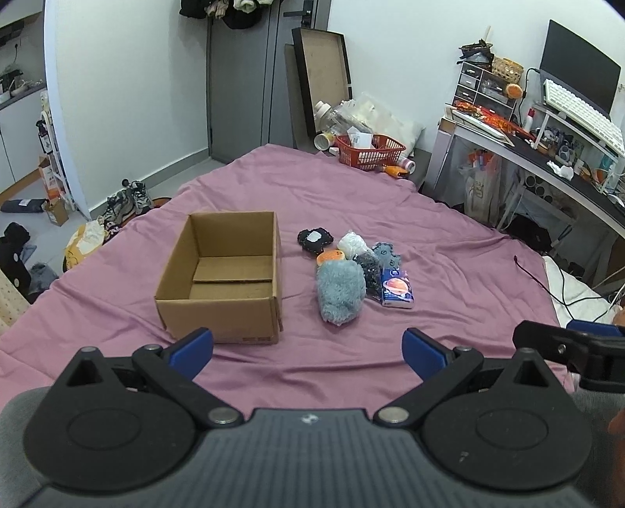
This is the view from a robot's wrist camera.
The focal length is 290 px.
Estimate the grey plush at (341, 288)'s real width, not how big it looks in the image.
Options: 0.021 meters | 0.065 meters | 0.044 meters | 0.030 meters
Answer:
0.065 meters
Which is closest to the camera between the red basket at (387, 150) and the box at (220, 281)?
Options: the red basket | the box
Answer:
the box
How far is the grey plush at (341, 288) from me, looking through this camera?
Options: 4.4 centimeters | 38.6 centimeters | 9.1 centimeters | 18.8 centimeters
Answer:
38.6 centimeters
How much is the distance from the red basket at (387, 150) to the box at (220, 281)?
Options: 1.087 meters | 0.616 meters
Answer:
0.616 meters
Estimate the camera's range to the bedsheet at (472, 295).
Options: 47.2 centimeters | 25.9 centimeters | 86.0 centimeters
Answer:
47.2 centimeters
